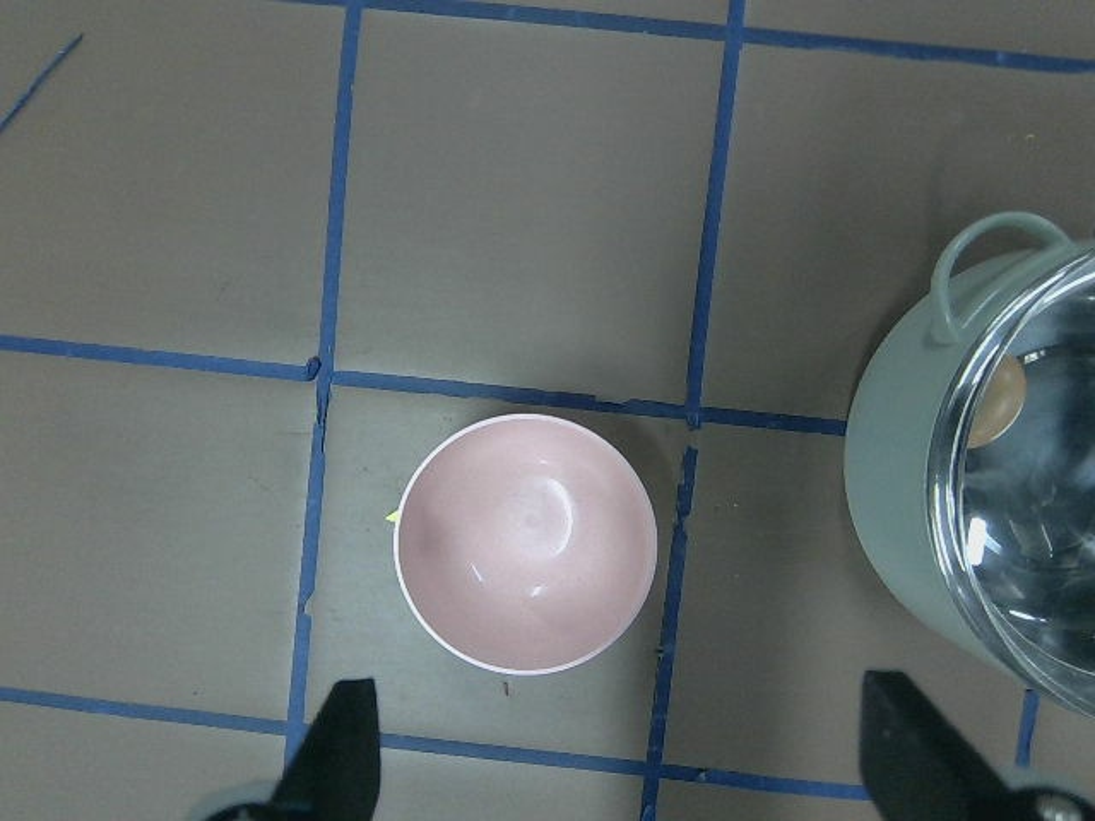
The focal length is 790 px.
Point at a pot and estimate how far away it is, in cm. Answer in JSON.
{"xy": [964, 380], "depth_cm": 37.9}
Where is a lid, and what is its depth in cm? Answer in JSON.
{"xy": [1013, 443], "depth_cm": 46.5}
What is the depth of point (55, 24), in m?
0.501
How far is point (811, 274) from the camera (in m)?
0.499
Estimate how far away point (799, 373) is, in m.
0.503
